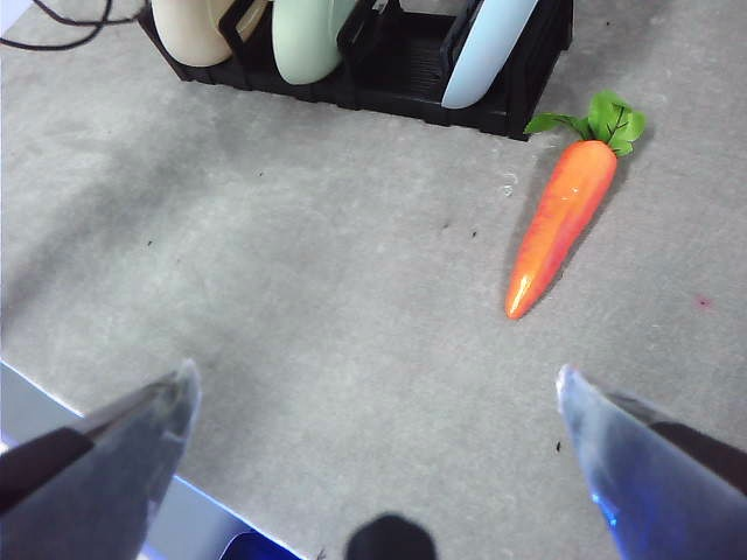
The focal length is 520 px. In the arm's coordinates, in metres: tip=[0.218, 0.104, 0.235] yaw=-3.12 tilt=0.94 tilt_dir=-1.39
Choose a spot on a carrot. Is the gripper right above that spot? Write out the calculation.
Carrot: pixel (581, 177)
Where the gripper would land: (458, 510)
Offset right in the picture ≈ 0.103 m
Offset up in the picture ≈ 0.203 m
Picture right, in the arm's axes = (cos(yaw), sin(yaw)) = (cos(-3.12), sin(-3.12)) = (-1.000, -0.022)
Picture up, in the arm's axes = (-sin(yaw), cos(yaw)) = (0.022, -1.000)
Move = offset right × picture right + offset up × picture up = 0.103 × (-1.000, -0.022) + 0.203 × (0.022, -1.000) = (-0.099, -0.205) m
Target = tip + move = (0.218, 0.104) + (-0.099, -0.205) = (0.119, -0.101) m
Length of the move = √((-0.099)² + (-0.205)²) = 0.228 m
Lined up (within 0.02 m)? 0.228 ≥ 0.02, so no
